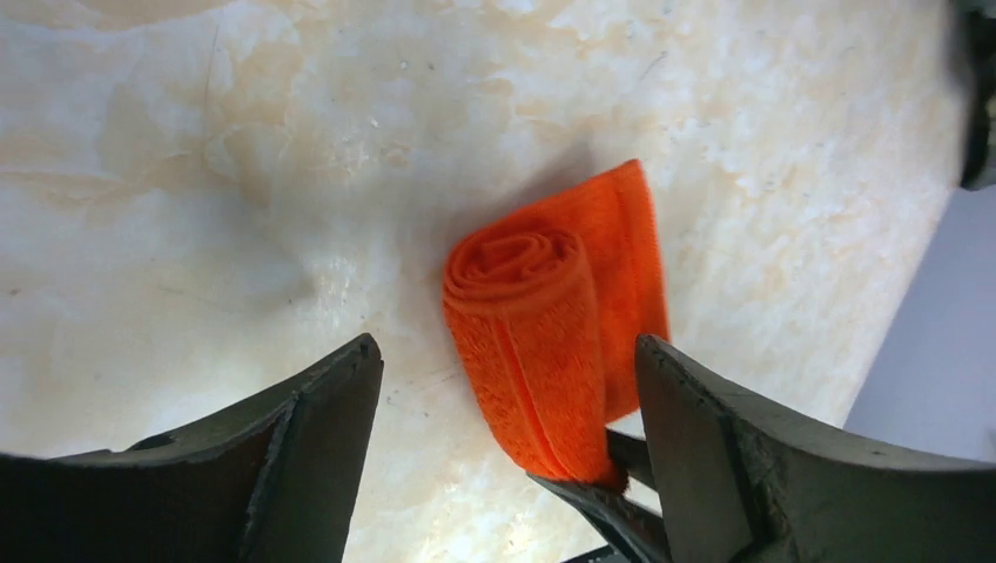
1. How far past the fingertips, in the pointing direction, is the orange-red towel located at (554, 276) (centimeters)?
2.8
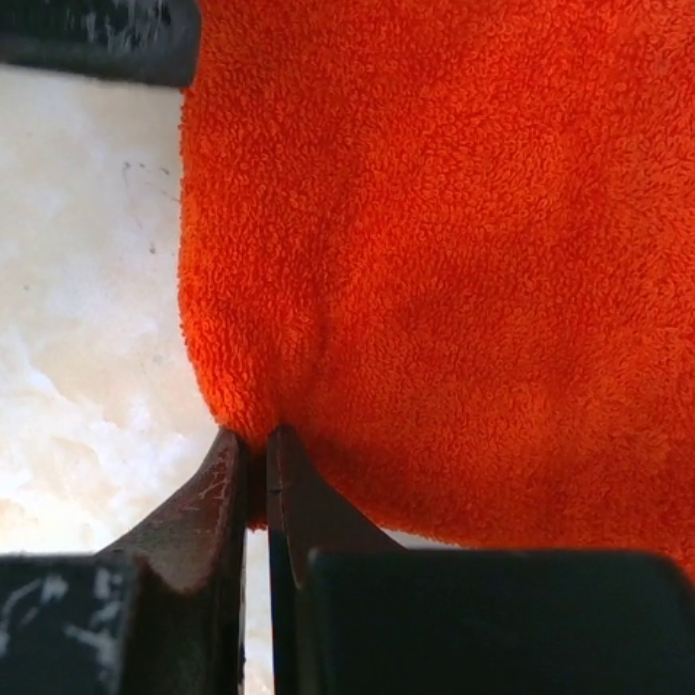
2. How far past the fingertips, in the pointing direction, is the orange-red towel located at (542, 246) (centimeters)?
1.7
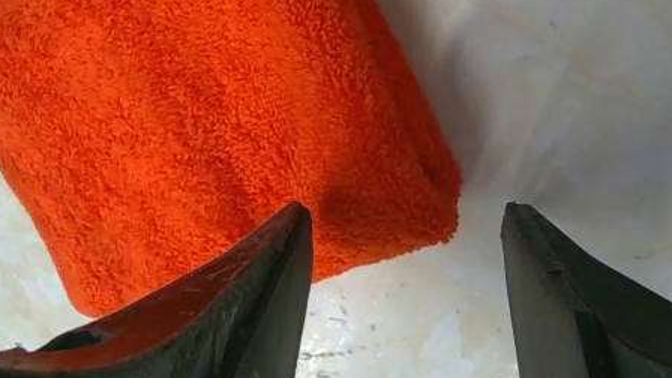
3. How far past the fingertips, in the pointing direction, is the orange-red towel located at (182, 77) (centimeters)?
3.2
